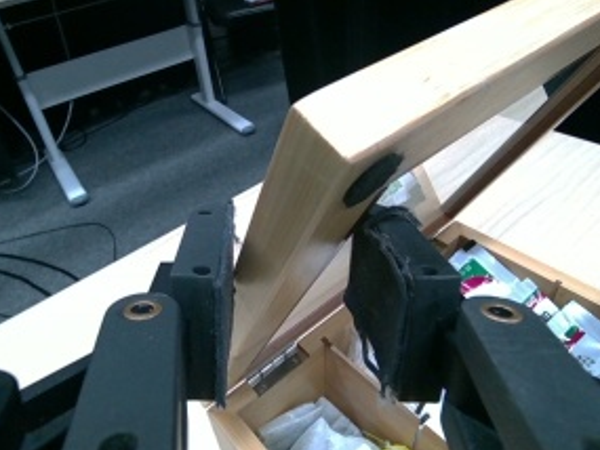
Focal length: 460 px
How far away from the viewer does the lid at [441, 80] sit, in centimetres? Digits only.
7.4
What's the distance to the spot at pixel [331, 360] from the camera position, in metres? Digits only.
0.282
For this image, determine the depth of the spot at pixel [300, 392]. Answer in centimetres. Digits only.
28.3
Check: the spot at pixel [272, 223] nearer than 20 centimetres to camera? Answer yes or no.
Yes
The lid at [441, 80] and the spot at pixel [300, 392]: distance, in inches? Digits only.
9.6
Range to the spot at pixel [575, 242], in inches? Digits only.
17.5
